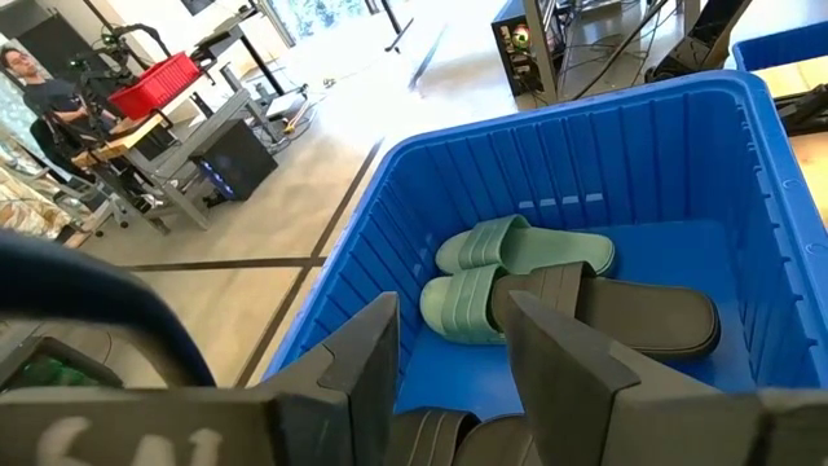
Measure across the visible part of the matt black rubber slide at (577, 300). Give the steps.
Physical span ≈ 23.7 cm
Opposite edges: (497, 281), (720, 335)
Apparent span = √((720 − 497)² + (335 − 281)²) = 229 px
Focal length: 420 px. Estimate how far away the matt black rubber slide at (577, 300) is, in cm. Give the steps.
Depth = focal length × physical span / apparent span = 420 × 23.7 / 229 = 43.5 cm
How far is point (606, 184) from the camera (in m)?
0.554
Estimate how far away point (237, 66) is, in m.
4.931
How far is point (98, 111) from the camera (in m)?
3.200
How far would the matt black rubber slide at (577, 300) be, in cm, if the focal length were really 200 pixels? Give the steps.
Depth = focal length × physical span / apparent span = 200 × 23.7 / 229 = 20.7 cm
